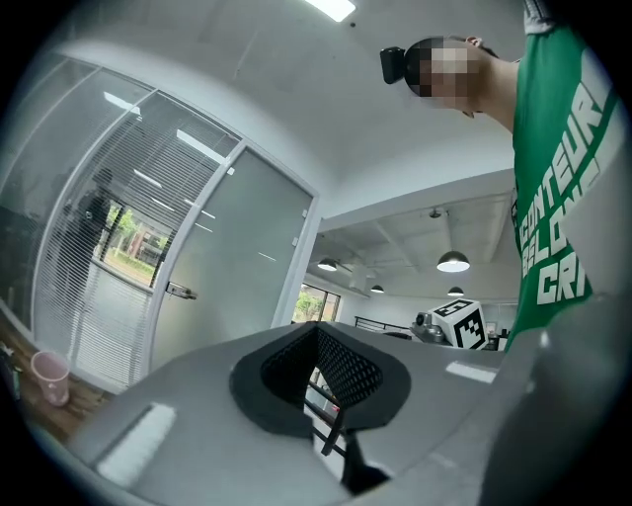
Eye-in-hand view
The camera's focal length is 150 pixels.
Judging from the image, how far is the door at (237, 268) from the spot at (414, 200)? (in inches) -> Around 60.7 inches.
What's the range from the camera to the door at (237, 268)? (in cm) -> Around 110.6 centimetres.
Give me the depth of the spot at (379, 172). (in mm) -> Around 1376 millimetres.
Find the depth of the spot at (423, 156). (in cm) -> Around 102.8 centimetres.
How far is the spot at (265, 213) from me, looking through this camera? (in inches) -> Around 50.7 inches.
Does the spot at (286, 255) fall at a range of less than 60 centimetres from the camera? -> No.
